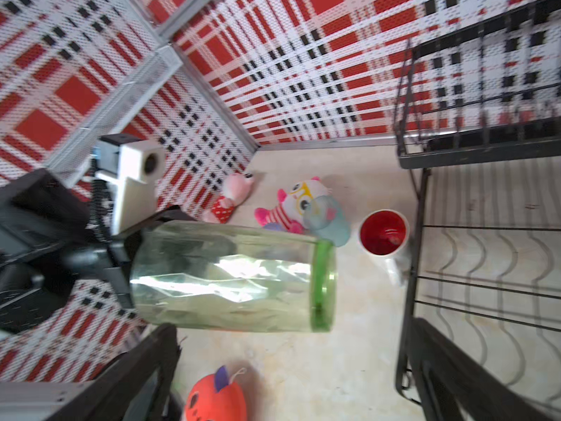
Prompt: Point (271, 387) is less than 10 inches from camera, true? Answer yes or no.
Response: No

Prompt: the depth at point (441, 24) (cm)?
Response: Roughly 40.2 centimetres.

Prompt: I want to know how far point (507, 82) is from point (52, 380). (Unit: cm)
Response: roughly 124.0 centimetres

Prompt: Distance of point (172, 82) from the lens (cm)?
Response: Approximately 78.5 centimetres.

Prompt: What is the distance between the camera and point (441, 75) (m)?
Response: It's roughly 0.472 metres from the lens.

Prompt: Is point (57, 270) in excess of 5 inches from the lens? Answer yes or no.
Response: Yes

